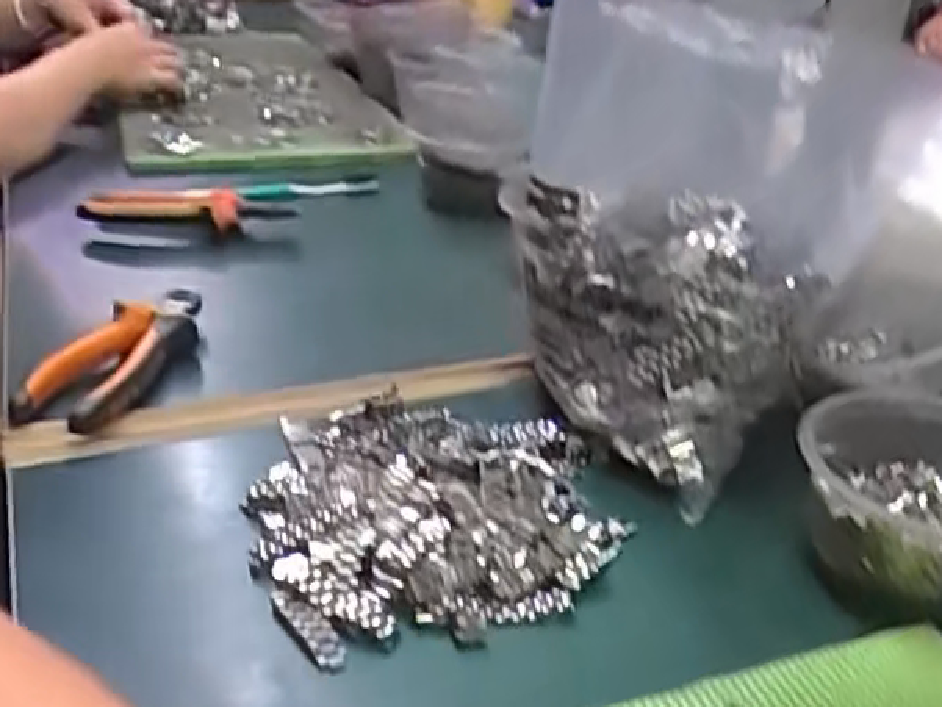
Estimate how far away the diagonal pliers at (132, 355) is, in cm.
58.4
